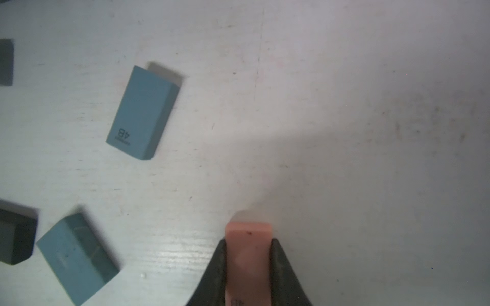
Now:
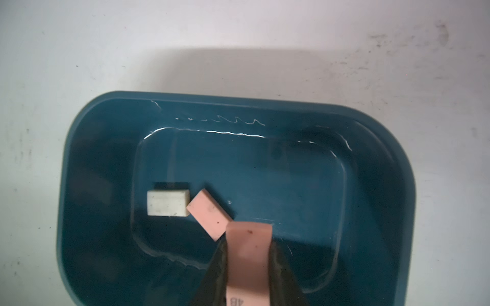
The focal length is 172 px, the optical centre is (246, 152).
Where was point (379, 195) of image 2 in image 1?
out of view
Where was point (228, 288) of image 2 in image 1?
moved
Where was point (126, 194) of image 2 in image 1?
out of view
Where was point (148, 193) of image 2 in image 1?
out of view
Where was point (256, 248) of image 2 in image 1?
moved
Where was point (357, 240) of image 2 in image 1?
out of view
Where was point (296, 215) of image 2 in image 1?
out of view
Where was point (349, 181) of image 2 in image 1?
out of view
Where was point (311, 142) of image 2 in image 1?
out of view
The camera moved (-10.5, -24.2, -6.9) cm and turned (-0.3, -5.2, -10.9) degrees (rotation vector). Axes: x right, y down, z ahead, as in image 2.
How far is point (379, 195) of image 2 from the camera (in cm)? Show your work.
Same point in image 1: out of view, so can't triangulate
Estimated depth ≈ 11.8 cm
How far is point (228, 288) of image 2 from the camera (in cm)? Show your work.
Same point in image 1: it moved, so can't triangulate
Estimated depth ≈ 8.2 cm
